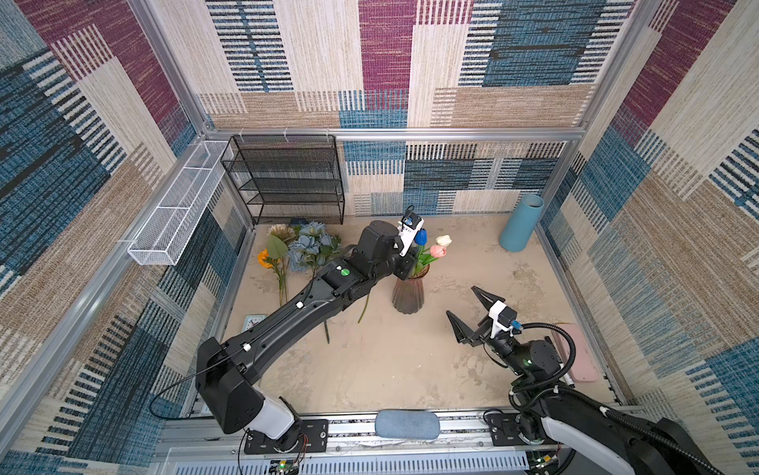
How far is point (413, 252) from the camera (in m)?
0.666
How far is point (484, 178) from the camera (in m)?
1.164
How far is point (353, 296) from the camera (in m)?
0.521
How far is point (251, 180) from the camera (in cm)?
107.4
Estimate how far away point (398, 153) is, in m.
1.066
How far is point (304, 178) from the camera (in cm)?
114.1
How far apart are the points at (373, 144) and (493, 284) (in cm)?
63.6
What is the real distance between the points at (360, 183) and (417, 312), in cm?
53.5
